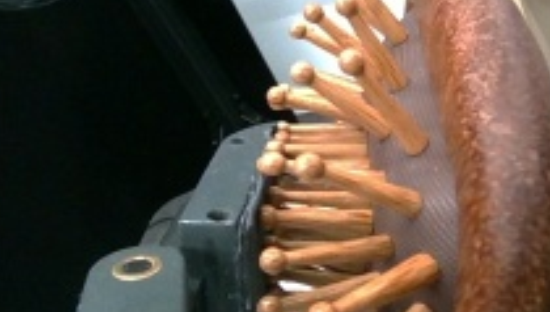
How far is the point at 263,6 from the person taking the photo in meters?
1.63

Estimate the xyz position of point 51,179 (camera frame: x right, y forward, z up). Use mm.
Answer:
(-512, 1387, -53)

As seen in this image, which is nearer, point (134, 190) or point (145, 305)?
point (145, 305)

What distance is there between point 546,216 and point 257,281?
0.04 m

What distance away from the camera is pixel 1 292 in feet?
4.31

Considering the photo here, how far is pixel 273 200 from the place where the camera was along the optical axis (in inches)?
3.60

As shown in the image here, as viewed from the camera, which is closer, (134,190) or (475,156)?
(475,156)

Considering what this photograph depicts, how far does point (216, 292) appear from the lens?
8.0cm

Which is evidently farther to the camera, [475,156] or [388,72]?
[388,72]

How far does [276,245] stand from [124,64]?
4.821 feet

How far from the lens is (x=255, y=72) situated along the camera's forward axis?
148.3cm

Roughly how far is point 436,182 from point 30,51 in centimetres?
140.3

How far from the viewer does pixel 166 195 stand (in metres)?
1.60

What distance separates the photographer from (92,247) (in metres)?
1.47

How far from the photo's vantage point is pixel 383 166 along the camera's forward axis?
88 millimetres

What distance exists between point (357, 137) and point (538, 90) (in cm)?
3.7

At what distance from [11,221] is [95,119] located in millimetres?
297

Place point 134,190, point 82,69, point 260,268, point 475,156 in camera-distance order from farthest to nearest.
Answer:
point 134,190 > point 82,69 > point 260,268 > point 475,156

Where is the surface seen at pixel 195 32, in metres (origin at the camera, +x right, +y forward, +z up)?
(-0.197, 1.462, 0.313)

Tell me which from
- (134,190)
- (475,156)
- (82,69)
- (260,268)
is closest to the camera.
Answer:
(475,156)

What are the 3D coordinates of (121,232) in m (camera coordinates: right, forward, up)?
(-0.386, 1.522, -0.194)

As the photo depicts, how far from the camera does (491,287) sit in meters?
0.06

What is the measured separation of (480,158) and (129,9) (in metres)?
1.51
